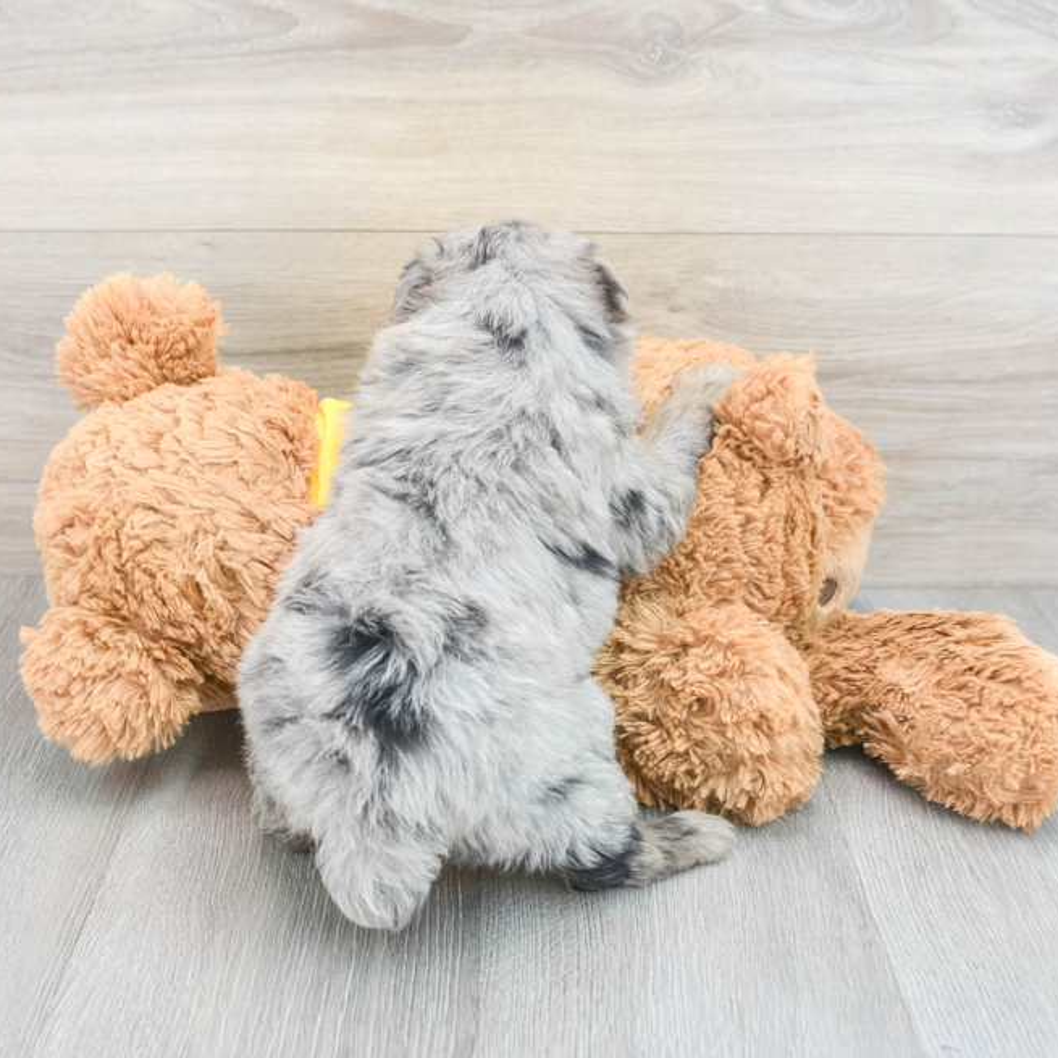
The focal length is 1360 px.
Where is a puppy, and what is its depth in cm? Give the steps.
Position in the image: (475, 590)
Opposite edges: (403, 924), (548, 231)
Size in the image = sqrt((548 - 403)^2 + (924 - 231)^2) = 708 px
Physical size ≈ 26.2 cm
Depth = focal length * physical size / size in the image = 1360 * 26.2 / 708 = 50.3 cm
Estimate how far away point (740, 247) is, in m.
0.660
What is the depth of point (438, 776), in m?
0.467
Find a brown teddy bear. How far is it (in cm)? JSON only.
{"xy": [674, 646], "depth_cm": 55.2}
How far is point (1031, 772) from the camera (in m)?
0.543
